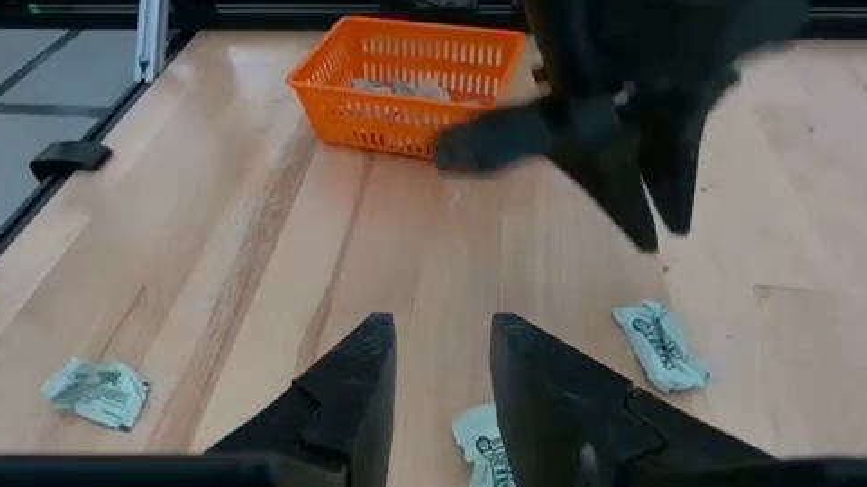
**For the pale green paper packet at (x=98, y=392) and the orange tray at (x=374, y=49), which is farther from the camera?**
orange tray

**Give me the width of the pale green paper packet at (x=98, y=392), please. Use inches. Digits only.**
1.2

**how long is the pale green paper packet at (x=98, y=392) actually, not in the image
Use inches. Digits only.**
1.8

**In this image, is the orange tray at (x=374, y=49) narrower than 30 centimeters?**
yes

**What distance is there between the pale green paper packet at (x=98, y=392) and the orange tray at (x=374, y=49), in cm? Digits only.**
33.0

